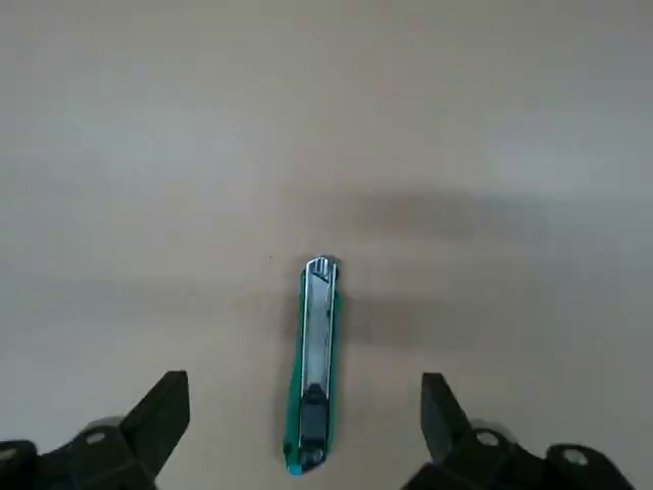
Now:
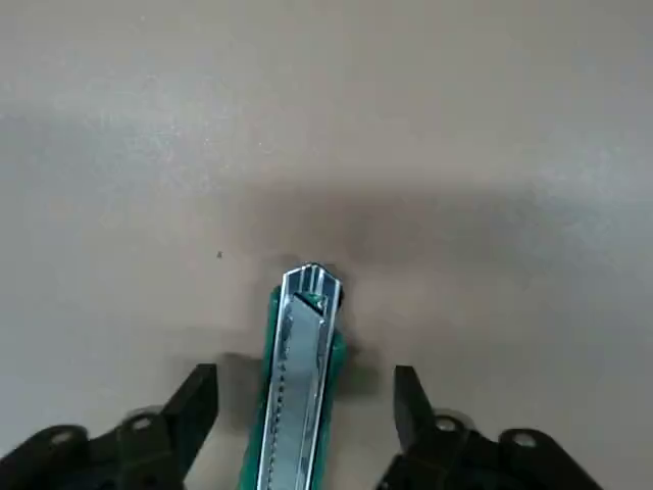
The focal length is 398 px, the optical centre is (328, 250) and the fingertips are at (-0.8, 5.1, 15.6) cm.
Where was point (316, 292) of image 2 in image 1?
[324, 271]
